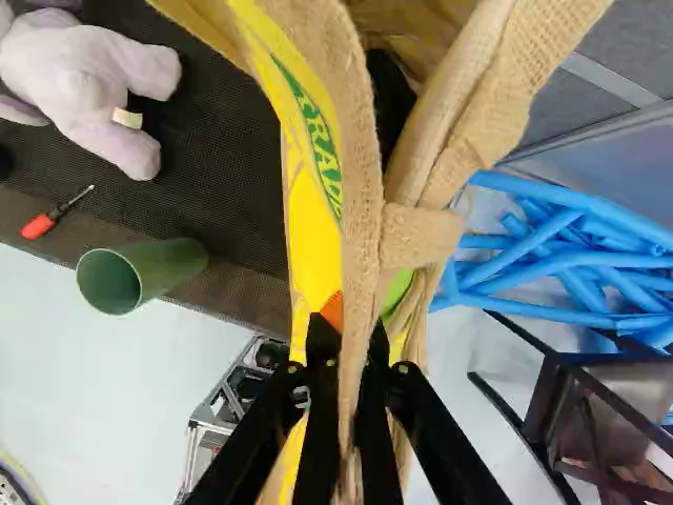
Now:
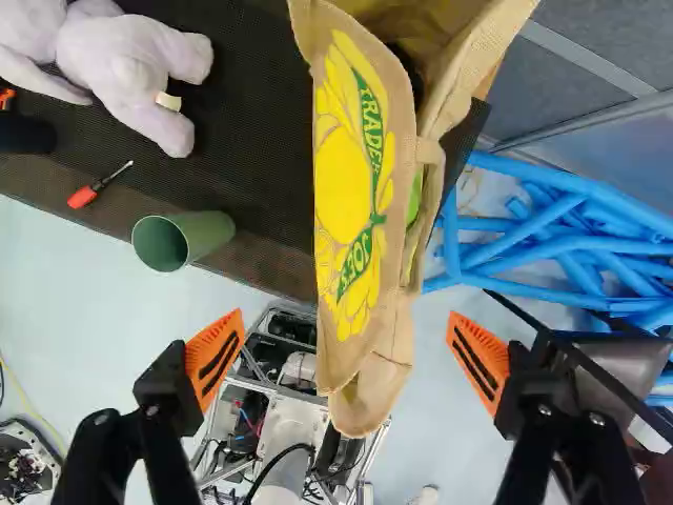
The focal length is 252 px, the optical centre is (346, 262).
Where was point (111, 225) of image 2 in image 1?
[71, 256]
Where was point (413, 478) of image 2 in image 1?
out of view
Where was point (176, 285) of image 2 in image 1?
[157, 314]
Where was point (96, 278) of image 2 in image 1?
[72, 308]
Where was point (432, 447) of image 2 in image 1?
hidden
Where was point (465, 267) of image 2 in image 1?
[463, 287]
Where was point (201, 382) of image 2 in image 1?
moved
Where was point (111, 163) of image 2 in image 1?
[74, 189]
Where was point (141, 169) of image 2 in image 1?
[103, 194]
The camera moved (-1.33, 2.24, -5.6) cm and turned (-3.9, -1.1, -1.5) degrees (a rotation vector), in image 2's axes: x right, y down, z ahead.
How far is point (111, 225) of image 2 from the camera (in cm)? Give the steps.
Same point in image 1: (71, 256)
Lens distortion: too large to triangulate
Depth ≈ 53.6 cm
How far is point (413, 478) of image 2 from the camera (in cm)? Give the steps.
Same point in image 1: out of view, so can't triangulate
Depth ≈ 155.7 cm
